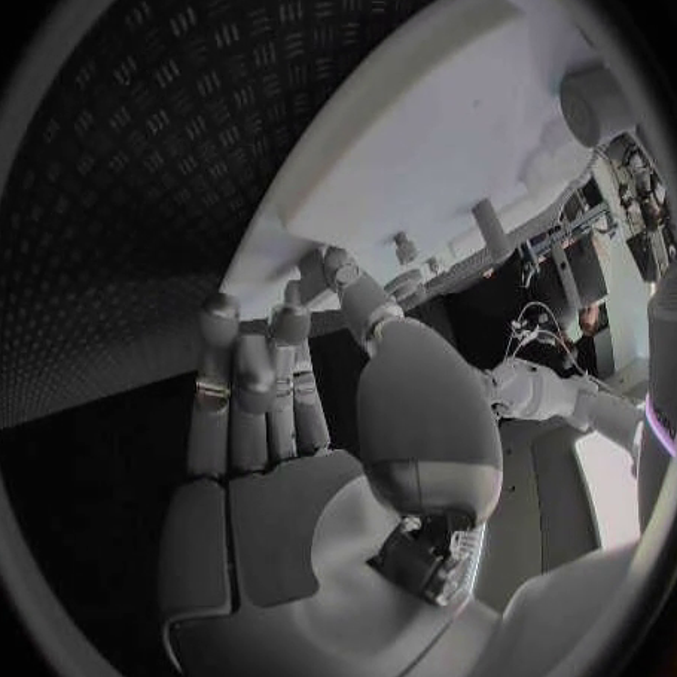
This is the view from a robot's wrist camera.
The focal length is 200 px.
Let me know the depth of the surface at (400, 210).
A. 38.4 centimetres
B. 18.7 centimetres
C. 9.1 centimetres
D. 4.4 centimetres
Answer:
C
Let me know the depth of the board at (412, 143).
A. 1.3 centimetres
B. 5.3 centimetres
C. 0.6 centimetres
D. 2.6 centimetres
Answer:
B
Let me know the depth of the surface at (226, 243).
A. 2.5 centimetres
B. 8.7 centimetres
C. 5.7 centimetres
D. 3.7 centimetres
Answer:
B
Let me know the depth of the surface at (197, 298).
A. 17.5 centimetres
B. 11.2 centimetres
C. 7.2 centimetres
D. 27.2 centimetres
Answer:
B
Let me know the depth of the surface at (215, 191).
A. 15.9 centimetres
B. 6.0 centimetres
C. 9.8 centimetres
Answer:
B
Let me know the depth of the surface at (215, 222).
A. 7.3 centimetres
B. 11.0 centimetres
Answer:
A
